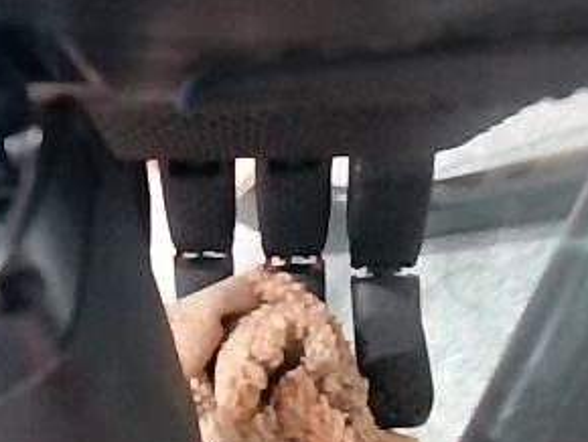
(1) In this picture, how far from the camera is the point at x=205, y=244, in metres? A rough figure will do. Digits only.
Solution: 0.15
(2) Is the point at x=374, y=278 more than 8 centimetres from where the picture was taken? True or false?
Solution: true
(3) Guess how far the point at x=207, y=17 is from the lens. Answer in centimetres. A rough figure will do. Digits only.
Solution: 5
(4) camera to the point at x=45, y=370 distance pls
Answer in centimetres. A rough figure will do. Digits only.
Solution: 6
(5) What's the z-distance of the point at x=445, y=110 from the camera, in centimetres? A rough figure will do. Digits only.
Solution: 7
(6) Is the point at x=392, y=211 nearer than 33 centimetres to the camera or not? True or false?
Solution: true
